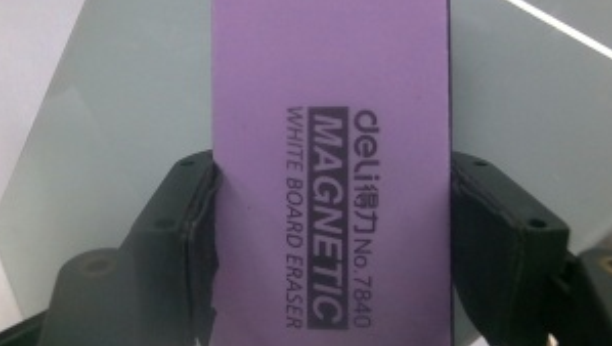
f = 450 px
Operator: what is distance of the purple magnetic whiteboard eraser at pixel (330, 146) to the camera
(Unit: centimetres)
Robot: 8.4
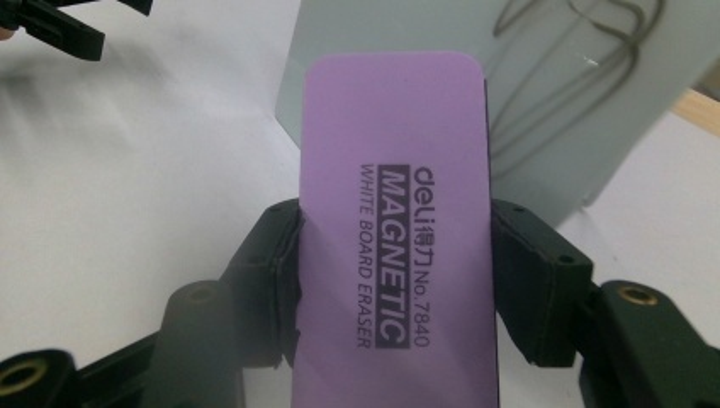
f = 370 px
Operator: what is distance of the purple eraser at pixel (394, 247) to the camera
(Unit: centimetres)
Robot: 8.3
